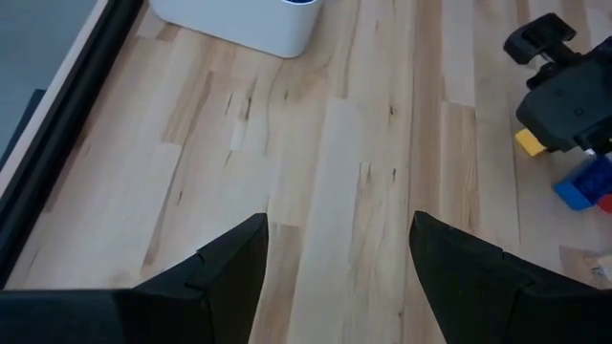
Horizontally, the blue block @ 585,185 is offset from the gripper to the right.
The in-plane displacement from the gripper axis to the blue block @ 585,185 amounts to 279 millimetres to the right and 65 millimetres down.
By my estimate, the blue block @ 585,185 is 321 millimetres from the camera.
